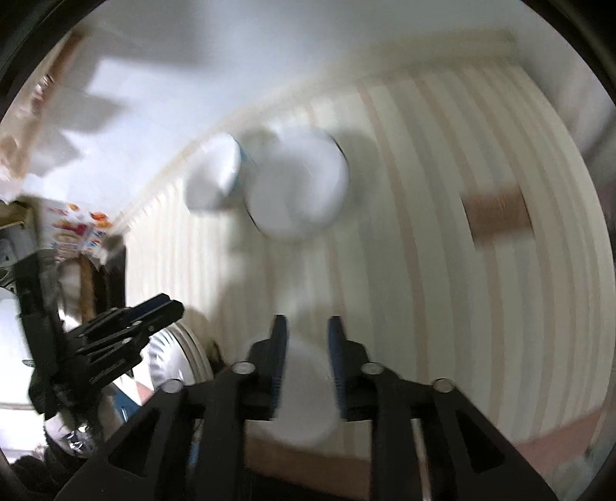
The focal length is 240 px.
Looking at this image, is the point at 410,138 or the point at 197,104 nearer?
the point at 410,138

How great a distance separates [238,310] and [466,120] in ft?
1.208

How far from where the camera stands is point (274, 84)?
0.249 metres

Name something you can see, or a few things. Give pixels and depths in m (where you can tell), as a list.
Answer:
- blurred white round dish (304, 389): 0.243 m
- colourful printed box (77, 227)

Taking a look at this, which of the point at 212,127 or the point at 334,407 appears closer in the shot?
the point at 334,407

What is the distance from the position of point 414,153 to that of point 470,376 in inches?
9.07

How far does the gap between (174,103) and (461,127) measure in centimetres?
36.5

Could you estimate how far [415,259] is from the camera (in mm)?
206

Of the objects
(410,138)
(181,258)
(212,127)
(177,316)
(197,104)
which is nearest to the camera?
(177,316)

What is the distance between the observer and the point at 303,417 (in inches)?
9.29

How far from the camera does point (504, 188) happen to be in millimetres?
165

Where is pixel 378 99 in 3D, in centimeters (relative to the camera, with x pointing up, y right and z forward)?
(20.4, 9.0, 23.7)

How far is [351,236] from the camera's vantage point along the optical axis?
240 millimetres

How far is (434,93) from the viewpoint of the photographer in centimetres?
20.3

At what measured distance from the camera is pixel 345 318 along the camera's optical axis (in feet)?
0.763

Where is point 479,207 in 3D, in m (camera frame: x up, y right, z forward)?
(0.052, 0.164, 0.179)

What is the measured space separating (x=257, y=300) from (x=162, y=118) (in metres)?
0.306

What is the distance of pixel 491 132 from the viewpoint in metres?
0.170
